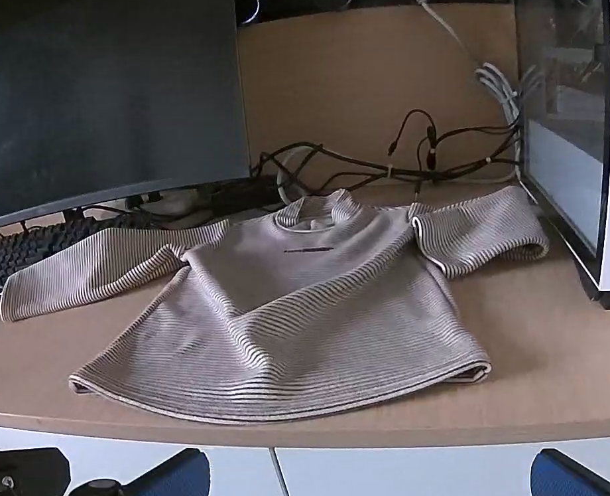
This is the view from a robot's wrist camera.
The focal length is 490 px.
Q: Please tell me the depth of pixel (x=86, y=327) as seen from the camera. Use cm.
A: 51.4
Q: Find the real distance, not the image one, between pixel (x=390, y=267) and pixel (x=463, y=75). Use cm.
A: 40.0
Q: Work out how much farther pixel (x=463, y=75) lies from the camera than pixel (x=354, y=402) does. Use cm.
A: 39.4
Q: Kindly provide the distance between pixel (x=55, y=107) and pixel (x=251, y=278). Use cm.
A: 42.7
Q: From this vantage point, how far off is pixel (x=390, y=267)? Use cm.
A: 49.2
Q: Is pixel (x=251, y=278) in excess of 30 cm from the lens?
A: yes
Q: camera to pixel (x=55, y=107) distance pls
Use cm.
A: 65.8
